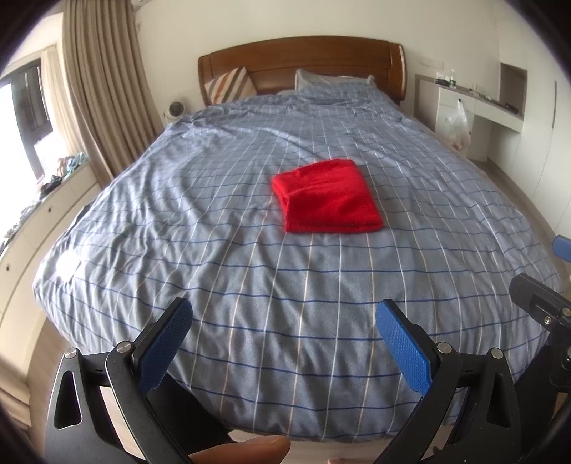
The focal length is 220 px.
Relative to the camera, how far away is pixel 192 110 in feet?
6.055

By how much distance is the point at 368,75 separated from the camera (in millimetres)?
1336

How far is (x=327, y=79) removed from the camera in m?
1.337

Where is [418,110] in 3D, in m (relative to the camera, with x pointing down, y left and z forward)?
(-1.160, -1.255, 1.492)

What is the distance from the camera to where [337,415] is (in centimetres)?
20.6

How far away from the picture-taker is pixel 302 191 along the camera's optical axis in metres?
0.406

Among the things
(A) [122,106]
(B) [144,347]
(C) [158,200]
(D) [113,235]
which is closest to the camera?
(B) [144,347]

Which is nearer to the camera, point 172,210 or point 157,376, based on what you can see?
point 157,376

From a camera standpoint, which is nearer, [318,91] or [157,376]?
[157,376]

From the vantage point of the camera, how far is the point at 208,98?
5.111 feet

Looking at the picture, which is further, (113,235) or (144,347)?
(113,235)

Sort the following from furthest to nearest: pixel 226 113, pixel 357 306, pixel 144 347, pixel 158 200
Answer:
pixel 226 113 > pixel 158 200 > pixel 357 306 > pixel 144 347

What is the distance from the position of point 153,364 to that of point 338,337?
0.234 m

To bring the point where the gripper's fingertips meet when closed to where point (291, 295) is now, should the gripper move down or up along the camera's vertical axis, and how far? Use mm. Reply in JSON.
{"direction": "down", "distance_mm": 48}

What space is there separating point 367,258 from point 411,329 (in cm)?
26.4

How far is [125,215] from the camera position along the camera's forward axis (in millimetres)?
514

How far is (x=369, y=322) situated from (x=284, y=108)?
1250 mm

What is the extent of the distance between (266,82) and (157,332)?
194.3cm

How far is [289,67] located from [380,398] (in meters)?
1.980

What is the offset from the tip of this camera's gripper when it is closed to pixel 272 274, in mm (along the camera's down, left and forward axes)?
(22, 14, 196)

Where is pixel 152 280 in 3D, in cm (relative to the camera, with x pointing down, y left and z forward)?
(7.8, 23.0, 33.6)

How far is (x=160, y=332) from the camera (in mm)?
75

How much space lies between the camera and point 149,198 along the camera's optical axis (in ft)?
1.836

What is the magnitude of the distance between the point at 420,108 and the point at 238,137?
172.0 centimetres

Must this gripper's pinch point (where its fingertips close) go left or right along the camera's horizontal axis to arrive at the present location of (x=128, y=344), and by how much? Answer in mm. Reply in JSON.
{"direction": "left", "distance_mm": 61}

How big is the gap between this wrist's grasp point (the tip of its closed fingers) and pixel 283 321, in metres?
0.162

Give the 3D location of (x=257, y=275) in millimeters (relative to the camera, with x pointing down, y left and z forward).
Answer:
(59, 37, 329)
